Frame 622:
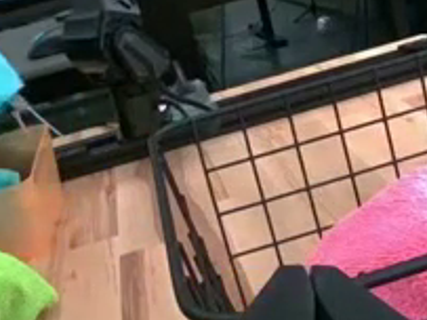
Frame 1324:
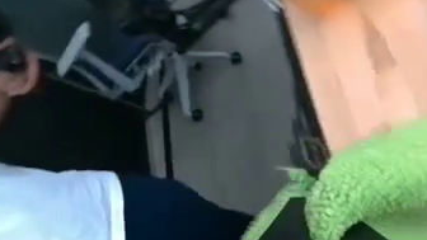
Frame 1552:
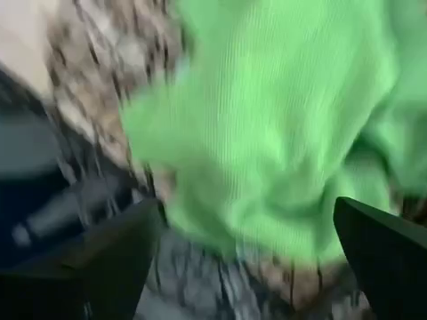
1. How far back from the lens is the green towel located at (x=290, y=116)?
about 15.8 cm
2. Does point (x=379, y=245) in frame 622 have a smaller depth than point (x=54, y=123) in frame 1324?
yep
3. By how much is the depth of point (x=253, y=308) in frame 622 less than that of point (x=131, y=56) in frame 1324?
225.7 cm
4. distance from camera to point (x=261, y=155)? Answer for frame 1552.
about 16.4 cm
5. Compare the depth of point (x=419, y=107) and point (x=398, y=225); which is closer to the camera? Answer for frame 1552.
point (x=398, y=225)
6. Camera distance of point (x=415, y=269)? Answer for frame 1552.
about 6.7 cm
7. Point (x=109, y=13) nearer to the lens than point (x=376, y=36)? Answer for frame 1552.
nope
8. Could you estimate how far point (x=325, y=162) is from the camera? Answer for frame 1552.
about 16.2 cm
